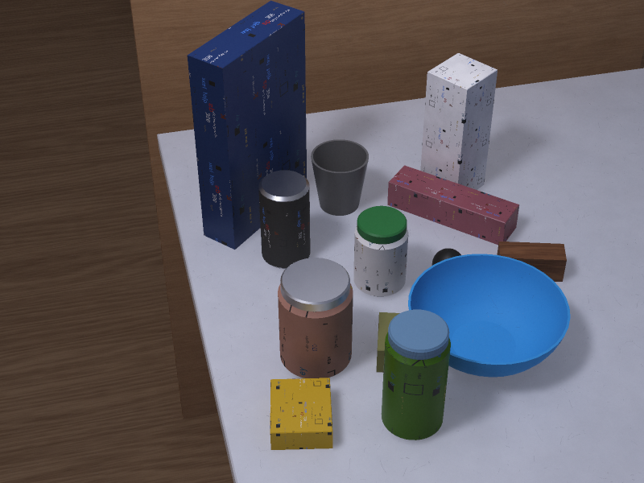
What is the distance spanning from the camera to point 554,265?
1425 mm

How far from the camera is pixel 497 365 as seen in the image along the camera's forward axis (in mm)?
1237

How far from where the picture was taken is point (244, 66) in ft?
4.415

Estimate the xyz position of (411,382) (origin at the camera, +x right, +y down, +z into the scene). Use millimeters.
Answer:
(97, 152, 1169)

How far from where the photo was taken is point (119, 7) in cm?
368.1

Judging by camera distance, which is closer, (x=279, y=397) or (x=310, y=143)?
(x=279, y=397)

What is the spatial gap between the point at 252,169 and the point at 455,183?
29.5 cm

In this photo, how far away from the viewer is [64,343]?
2.460m

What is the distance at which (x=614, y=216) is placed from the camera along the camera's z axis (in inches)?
60.94

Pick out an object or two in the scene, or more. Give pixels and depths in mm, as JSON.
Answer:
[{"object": "can", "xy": [284, 217], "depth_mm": 1401}]

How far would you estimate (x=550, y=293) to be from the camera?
134.6 centimetres

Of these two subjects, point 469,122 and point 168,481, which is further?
point 168,481

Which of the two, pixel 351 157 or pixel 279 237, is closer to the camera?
pixel 279 237

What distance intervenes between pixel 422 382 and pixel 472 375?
0.534 feet

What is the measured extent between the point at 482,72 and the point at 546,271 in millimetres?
284

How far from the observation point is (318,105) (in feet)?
6.133

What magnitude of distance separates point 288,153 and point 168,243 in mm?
534

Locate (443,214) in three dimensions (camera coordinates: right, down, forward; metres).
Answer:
(0.170, -0.038, 1.522)
